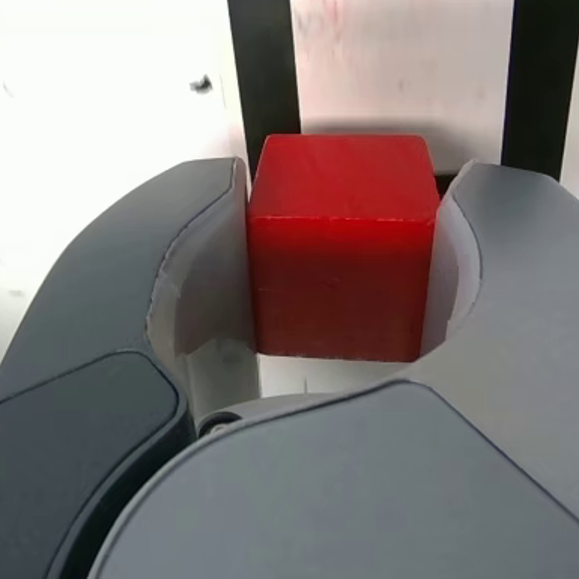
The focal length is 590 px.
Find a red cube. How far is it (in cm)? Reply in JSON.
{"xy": [343, 244], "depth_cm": 11.7}
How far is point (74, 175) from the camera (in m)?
0.205
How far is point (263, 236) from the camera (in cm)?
12.0
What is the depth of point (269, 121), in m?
0.186
